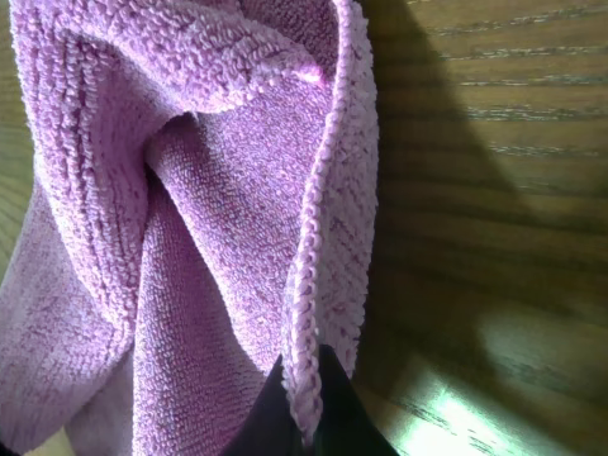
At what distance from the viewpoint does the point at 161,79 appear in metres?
0.11

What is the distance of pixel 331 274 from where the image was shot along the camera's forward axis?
91mm

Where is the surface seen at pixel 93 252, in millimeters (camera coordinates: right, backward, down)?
(-72, -140, 8)

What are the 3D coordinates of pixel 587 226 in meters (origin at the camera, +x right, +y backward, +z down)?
(0.052, -0.075, 0.000)

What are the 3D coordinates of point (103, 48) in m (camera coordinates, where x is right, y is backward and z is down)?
(-0.054, -0.109, -0.048)

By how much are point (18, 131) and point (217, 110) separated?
21.6 cm

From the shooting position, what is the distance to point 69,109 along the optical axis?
11.6cm

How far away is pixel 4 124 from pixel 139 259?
0.701 ft

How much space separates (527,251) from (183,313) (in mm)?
100

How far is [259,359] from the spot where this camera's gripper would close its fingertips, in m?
0.03

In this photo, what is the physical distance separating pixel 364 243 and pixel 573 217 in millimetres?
42

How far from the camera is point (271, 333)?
11.6 centimetres

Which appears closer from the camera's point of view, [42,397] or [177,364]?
[177,364]

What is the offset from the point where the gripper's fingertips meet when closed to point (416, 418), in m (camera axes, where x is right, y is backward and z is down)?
(0.028, -0.006, 0.012)

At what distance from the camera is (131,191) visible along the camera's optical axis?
13.8 centimetres

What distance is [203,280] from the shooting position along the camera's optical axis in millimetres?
135

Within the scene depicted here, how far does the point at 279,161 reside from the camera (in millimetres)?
113

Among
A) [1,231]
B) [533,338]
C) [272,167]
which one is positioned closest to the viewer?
[533,338]

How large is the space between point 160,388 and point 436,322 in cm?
8.5

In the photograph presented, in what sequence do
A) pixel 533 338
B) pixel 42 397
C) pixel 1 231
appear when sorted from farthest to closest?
pixel 1 231, pixel 42 397, pixel 533 338

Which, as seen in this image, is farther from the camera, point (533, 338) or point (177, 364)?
point (177, 364)

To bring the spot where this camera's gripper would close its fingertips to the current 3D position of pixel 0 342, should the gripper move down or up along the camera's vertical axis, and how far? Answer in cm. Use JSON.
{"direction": "down", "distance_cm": 2.0}

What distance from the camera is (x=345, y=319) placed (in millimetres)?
97

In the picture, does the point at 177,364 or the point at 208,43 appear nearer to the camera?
the point at 208,43

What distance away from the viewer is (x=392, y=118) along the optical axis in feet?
0.32

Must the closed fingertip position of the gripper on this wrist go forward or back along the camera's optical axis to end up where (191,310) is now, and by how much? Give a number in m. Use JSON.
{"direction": "forward", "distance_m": 0.038}

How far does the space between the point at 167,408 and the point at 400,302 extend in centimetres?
7.8
